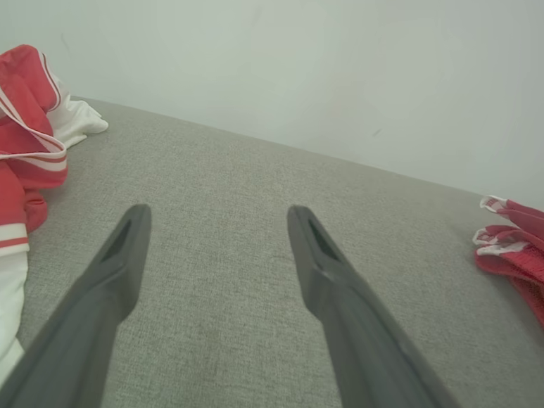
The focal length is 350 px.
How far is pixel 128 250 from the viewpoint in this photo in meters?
0.084

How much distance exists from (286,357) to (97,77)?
581 millimetres

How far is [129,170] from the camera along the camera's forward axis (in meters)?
0.293

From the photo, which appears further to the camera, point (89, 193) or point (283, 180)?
point (283, 180)

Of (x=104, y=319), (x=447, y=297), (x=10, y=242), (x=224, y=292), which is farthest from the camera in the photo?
(x=447, y=297)

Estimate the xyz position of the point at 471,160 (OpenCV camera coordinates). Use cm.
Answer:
(36.8, -8.2, 70.2)

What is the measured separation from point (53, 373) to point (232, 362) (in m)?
0.144

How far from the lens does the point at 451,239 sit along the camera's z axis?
1.183ft

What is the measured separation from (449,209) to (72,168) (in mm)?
406

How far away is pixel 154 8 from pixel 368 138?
1.430ft

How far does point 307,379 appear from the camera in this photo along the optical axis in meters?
0.193

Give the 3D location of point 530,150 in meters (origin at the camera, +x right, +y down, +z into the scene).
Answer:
(0.468, -0.099, 0.699)

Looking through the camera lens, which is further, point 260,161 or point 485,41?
point 485,41

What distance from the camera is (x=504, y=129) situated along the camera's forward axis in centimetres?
67.4

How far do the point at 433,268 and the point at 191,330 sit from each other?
8.43 inches

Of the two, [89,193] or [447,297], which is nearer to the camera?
[89,193]

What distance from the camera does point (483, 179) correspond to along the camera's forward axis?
723 mm

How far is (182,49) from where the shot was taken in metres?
0.557

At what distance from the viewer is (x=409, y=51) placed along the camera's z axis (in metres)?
0.593

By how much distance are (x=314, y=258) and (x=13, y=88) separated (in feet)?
0.889

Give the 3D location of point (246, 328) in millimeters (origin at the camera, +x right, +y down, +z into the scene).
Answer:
(-15, 74, 204)

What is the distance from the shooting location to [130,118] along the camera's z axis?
396 millimetres

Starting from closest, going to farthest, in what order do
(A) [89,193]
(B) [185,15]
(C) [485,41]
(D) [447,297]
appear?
(A) [89,193] < (D) [447,297] < (B) [185,15] < (C) [485,41]
